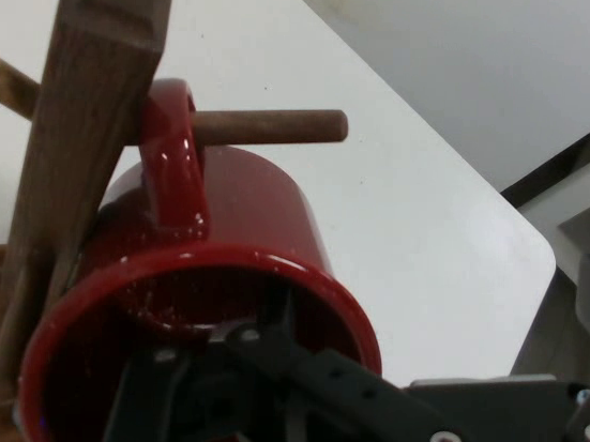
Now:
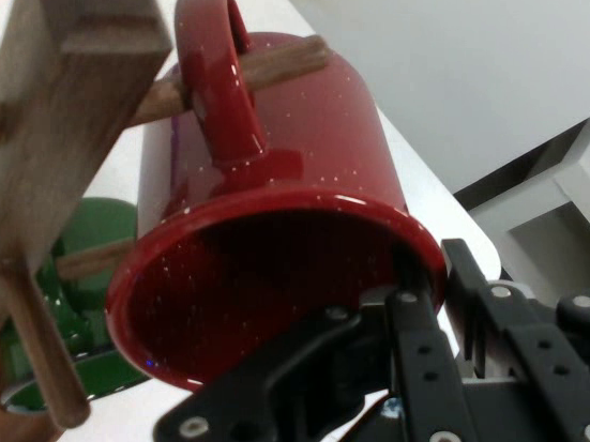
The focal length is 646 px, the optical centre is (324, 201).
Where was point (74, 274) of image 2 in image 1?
hidden
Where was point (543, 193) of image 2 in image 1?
[589, 185]
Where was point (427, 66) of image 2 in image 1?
[462, 71]
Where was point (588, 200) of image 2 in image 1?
out of view
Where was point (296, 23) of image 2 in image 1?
[335, 45]
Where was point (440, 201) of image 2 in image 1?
[489, 202]
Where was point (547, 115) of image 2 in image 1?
[587, 107]
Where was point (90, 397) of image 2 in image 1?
hidden
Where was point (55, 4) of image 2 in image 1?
moved
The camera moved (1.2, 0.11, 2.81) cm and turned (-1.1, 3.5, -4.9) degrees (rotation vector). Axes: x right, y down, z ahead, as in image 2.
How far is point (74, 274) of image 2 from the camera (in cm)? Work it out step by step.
Match in image 1: hidden, so can't triangulate
Estimated depth ~ 25.1 cm
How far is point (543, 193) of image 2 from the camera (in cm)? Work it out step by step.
Match in image 1: (589, 185)
Lens distortion: small
Without the rotation = (589, 185) rotated by (1.1, -3.5, 4.9) degrees = (545, 194)
Parallax in x = 545 - 543 = 2 px, too small to triangulate
Estimated depth ~ 105.5 cm
